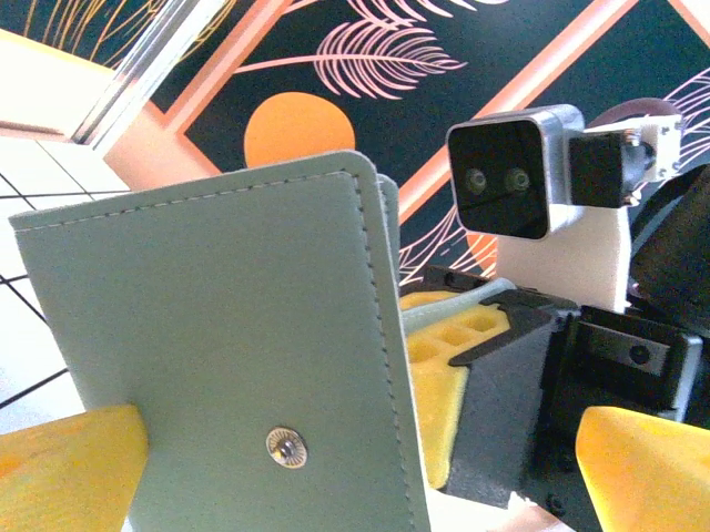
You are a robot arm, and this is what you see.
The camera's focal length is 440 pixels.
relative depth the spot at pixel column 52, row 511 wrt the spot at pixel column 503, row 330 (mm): -59
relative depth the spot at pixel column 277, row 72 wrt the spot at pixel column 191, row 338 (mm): 588
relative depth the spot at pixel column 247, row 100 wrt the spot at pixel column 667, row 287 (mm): 515
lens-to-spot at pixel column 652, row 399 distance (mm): 130
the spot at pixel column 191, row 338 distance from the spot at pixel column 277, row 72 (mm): 672
